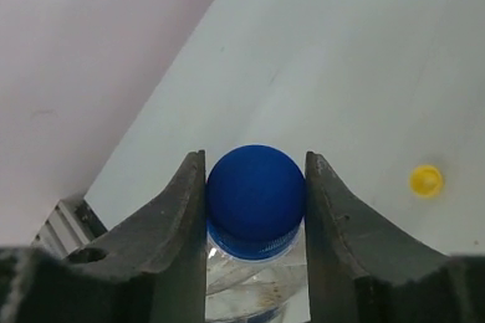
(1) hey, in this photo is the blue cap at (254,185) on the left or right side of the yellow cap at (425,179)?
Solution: left
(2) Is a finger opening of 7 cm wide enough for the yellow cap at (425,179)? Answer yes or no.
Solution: yes
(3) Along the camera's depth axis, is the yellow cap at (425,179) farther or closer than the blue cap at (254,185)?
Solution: farther
